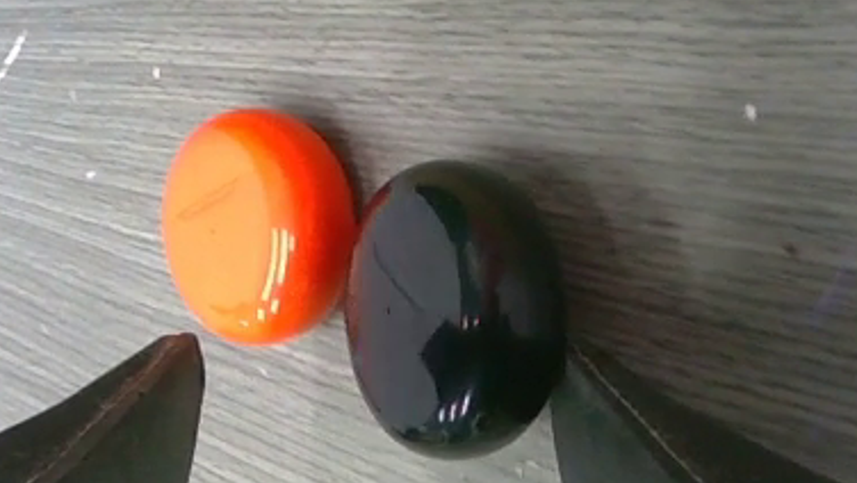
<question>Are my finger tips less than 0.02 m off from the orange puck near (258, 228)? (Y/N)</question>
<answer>N</answer>
